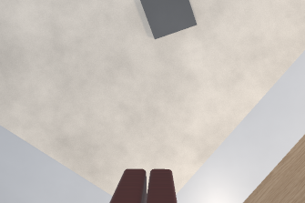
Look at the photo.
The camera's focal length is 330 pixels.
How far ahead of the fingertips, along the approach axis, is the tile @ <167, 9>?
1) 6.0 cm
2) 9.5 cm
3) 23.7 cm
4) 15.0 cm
3
